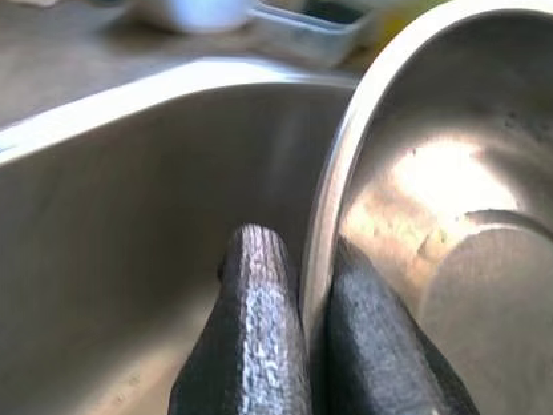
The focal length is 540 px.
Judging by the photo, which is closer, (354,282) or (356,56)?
(354,282)

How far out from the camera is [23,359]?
310 mm

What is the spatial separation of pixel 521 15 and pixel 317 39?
26.6cm

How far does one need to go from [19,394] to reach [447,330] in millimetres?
281

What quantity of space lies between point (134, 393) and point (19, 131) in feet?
0.661

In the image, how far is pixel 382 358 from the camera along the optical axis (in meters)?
0.066

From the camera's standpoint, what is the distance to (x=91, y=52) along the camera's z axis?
0.384 m

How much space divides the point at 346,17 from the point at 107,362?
315mm

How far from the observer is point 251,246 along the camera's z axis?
0.263ft

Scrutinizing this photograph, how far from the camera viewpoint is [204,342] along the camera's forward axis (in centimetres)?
6.9

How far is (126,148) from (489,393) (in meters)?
0.249

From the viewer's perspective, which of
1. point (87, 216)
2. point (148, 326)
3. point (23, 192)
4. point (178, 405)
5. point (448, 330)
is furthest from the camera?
point (148, 326)

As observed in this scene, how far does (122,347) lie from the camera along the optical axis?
381 millimetres

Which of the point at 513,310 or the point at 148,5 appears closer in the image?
the point at 513,310

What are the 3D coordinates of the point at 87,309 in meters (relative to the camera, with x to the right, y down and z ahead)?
(-0.123, 0.066, 0.344)

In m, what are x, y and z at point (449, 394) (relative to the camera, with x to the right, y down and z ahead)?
(0.020, 0.021, 0.063)

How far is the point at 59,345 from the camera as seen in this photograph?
1.094 ft

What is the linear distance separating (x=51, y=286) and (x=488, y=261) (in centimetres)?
25.0

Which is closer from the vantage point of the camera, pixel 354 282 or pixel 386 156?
pixel 354 282

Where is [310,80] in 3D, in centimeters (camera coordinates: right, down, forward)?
(2.4, -9.2, 39.1)

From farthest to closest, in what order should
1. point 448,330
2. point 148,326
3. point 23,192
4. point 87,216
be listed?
point 148,326, point 87,216, point 23,192, point 448,330

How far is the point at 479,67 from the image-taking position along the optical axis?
15.3 cm

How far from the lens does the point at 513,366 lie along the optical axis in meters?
0.140
